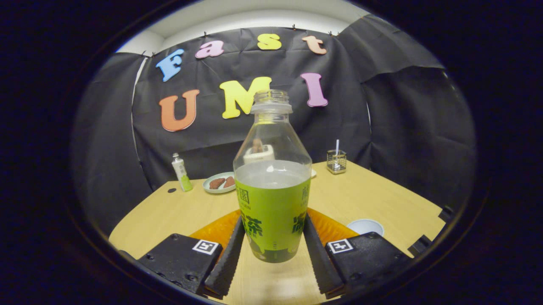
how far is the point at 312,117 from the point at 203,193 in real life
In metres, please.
0.796
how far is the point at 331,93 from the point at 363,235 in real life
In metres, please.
1.019
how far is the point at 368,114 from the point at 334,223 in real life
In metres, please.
1.128
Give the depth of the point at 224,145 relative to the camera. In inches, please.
30.4
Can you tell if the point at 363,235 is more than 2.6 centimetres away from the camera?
yes
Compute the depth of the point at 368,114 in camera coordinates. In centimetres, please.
86.2
